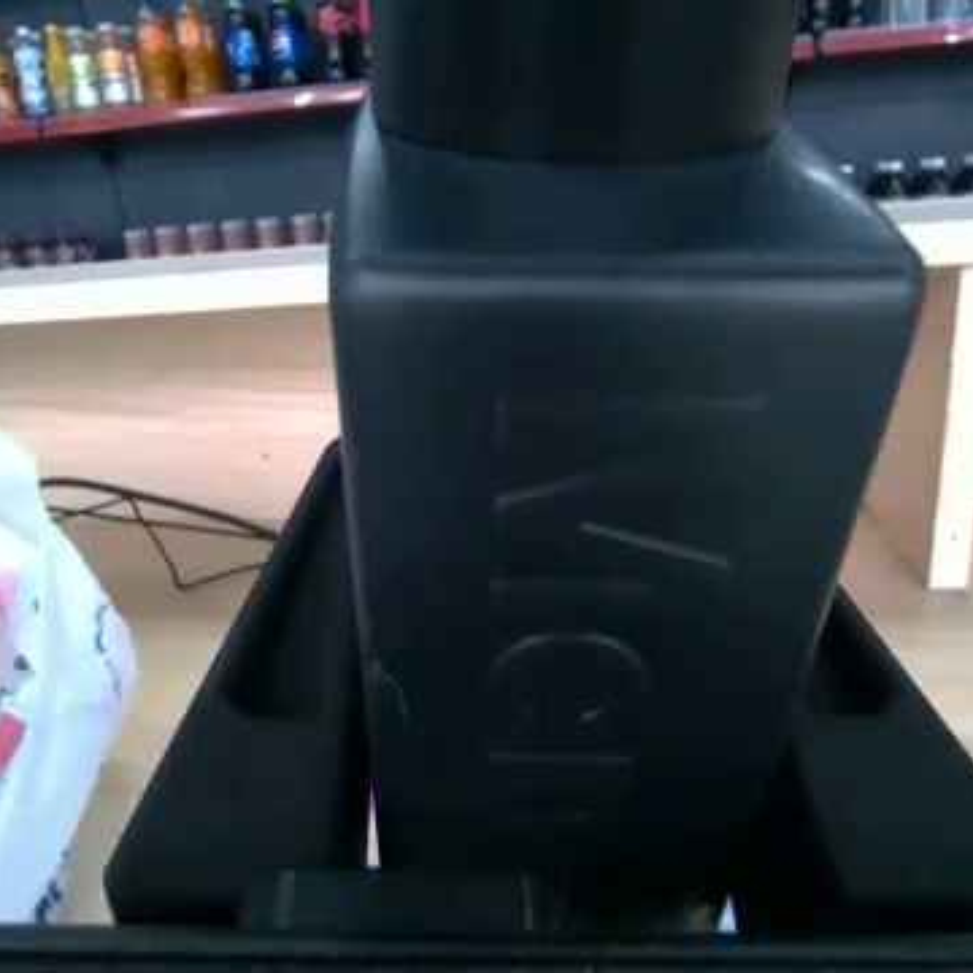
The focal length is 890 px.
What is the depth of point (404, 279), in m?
0.052
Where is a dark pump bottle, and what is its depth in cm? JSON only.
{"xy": [625, 287], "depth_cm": 5.2}
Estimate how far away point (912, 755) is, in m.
0.077
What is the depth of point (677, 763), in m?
0.075
